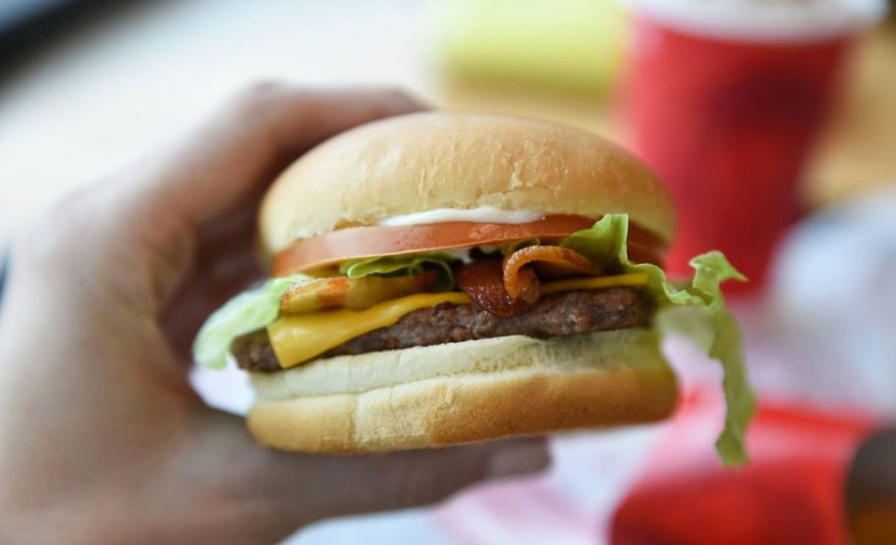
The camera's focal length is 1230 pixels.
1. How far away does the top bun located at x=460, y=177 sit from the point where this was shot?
roughly 28.8 cm
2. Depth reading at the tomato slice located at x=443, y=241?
roughly 28.9 cm
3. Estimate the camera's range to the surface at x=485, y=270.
roughly 29.6 cm
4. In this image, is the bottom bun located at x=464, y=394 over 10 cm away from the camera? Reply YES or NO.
YES
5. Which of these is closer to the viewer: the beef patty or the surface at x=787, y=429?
the beef patty
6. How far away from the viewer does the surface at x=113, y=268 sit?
roughly 32.6 cm
